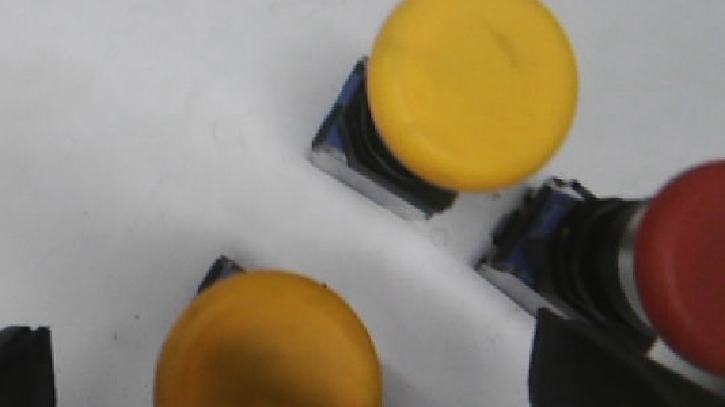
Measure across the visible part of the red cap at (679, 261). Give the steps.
True span ~ 3.2 cm
Edge pixels: (679, 175), (679, 353)
Span in pixels = 353 - 175 = 178 px
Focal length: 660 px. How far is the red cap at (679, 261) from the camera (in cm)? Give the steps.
Depth = focal length * true span / span in pixels = 660 * 3.2 / 178 = 11.9 cm
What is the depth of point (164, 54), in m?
0.190
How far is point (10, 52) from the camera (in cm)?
18.6
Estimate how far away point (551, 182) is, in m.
0.181
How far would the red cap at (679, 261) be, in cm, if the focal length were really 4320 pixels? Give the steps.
Depth = focal length * true span / span in pixels = 4320 * 3.2 / 178 = 77.7 cm
